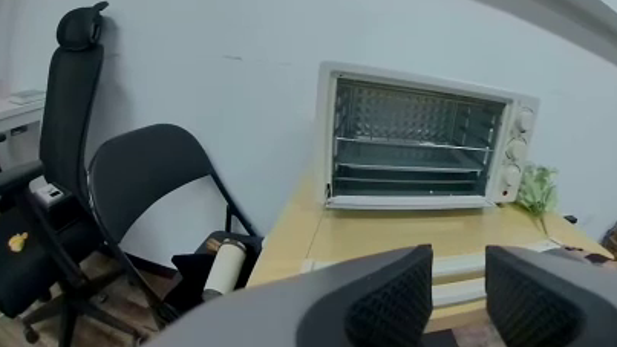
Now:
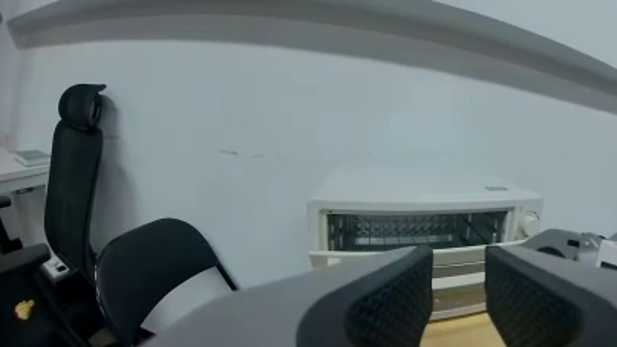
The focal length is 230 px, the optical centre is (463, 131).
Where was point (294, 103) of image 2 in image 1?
[304, 8]
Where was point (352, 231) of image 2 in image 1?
[352, 130]
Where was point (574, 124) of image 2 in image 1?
[574, 66]
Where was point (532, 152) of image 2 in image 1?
[530, 84]
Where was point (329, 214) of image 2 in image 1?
[340, 79]
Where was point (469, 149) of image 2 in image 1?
[470, 70]
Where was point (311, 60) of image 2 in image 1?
out of view
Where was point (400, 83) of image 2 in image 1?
out of view
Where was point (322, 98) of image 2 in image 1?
[331, 5]
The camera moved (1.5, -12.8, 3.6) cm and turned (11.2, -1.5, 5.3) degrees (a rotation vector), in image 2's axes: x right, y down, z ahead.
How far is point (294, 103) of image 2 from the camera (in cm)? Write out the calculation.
Match in image 1: (304, 8)
Lens distortion: too large to triangulate
Estimated depth ≈ 62.8 cm
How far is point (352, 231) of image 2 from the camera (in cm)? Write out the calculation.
Match in image 1: (352, 130)
Lens distortion: too large to triangulate
Estimated depth ≈ 55.2 cm
